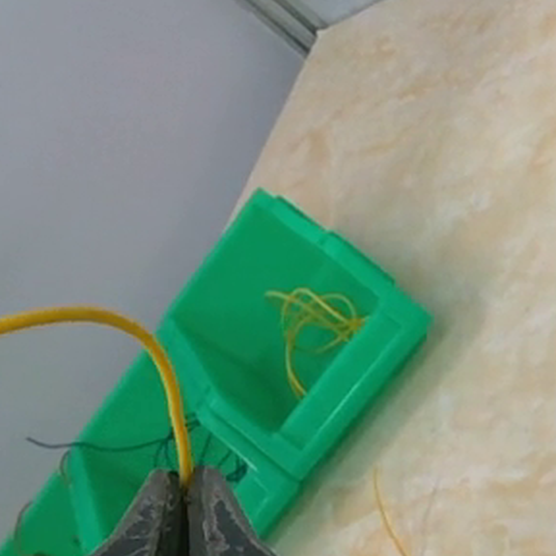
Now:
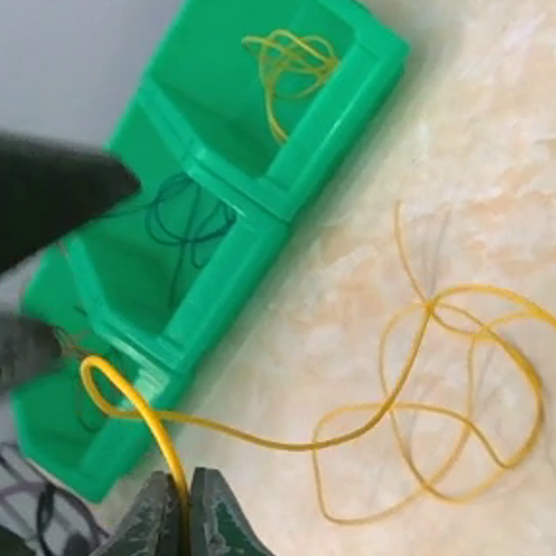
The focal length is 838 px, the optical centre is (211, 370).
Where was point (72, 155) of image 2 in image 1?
moved
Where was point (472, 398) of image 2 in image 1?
out of view
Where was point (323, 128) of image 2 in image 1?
[341, 389]
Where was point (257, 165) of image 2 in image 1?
[272, 418]
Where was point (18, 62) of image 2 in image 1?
[47, 288]
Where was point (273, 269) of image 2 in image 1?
[281, 524]
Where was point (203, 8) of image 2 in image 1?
[230, 259]
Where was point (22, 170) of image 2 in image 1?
moved
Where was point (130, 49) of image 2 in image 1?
[157, 283]
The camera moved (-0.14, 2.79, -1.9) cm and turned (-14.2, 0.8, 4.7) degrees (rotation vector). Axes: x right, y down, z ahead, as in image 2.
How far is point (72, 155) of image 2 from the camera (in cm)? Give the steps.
Same point in image 1: it moved, so can't triangulate
Estimated depth ≈ 21.7 cm
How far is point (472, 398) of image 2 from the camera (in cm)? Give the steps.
Same point in image 1: out of view, so can't triangulate
Estimated depth ≈ 39.2 cm
